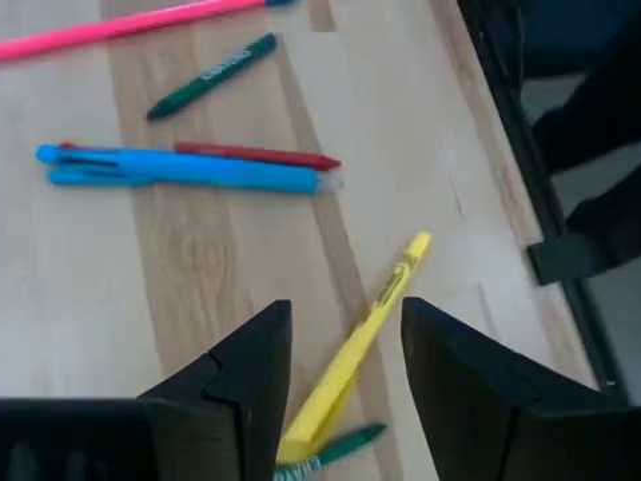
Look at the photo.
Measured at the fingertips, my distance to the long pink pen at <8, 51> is 22.0 cm.
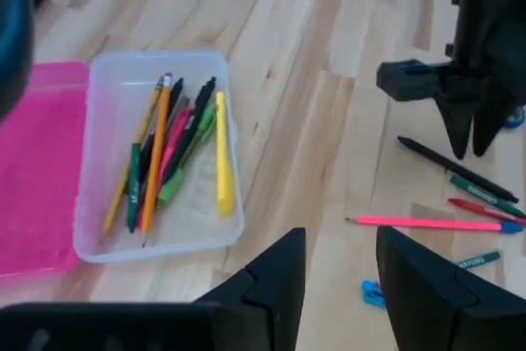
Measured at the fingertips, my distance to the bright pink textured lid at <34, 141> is 36.3 cm.
